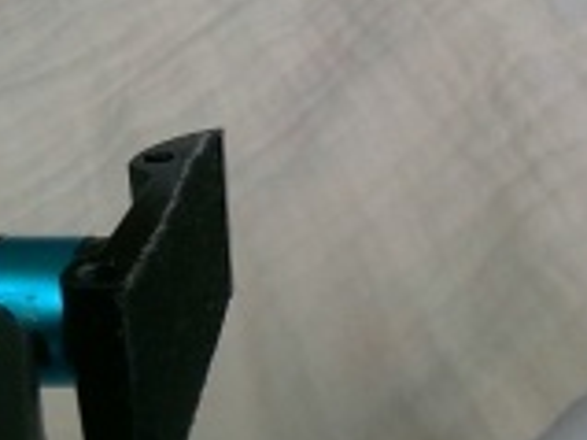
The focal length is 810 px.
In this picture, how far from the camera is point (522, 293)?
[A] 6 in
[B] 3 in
A
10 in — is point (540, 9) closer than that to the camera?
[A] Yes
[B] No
A
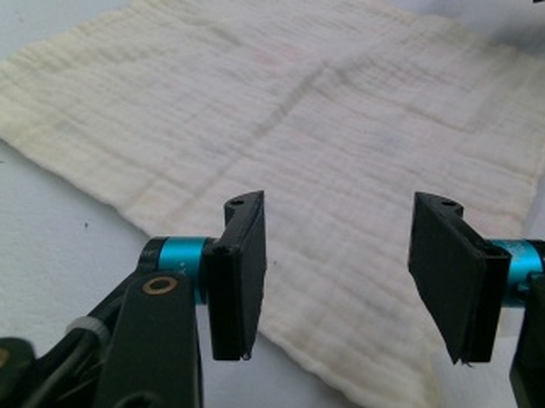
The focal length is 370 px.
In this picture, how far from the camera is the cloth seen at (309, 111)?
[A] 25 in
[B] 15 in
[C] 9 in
C
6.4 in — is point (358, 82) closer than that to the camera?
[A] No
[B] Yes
A
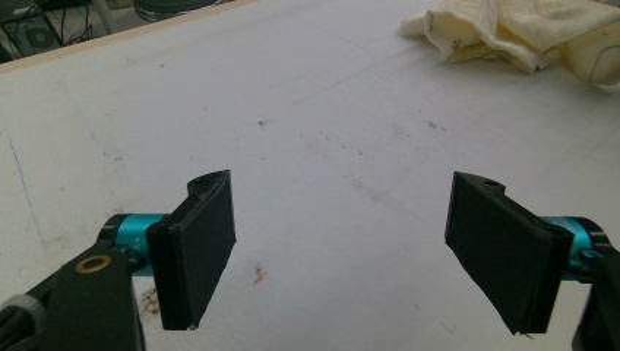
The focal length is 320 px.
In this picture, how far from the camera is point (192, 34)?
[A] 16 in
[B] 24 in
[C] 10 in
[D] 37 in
A
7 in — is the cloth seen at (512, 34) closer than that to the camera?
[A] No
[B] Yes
A
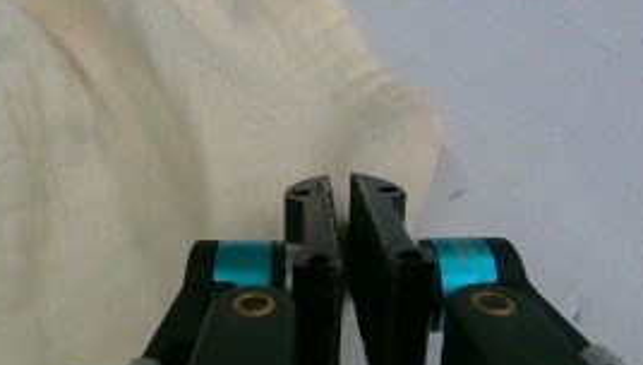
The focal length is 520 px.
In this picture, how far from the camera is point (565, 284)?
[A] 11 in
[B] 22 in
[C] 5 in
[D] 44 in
C
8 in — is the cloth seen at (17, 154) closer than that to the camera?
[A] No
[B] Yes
B
